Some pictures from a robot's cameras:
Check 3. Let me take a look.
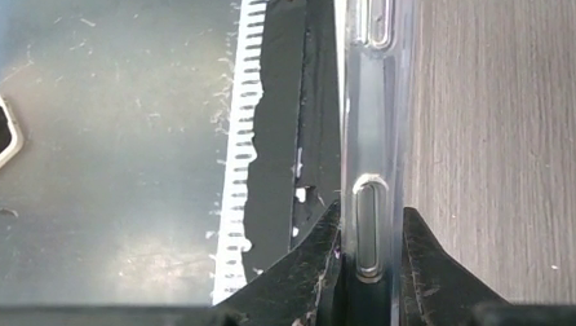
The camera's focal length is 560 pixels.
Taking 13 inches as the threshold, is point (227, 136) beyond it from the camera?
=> yes
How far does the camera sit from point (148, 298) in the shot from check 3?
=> 19.8 inches
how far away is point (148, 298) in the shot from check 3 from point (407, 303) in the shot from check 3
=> 17.6 inches
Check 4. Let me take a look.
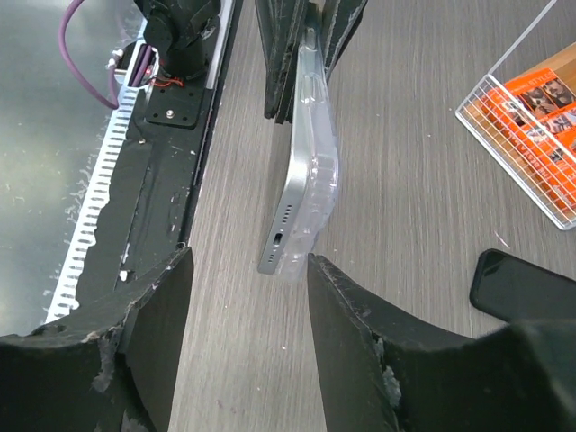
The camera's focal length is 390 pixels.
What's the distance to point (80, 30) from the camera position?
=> 21.9 inches
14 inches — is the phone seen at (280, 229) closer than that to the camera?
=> yes
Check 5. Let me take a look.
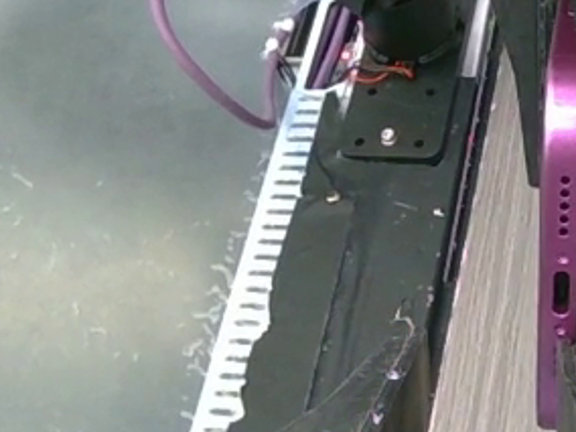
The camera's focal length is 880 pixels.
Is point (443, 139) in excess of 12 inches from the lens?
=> yes
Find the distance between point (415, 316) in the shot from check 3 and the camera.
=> 3.0 inches
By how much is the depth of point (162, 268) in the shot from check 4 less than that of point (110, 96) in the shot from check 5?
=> 22.2 inches
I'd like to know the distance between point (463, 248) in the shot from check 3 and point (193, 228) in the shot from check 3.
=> 9.1 inches
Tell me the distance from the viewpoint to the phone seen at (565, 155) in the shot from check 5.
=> 5.1 inches
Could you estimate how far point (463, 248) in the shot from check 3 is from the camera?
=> 15.3 inches
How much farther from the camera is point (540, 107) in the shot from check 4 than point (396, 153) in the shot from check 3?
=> 16.9 inches
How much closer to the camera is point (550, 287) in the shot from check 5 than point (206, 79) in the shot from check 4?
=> 15.7 inches
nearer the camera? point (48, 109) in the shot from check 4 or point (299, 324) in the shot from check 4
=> point (299, 324) in the shot from check 4
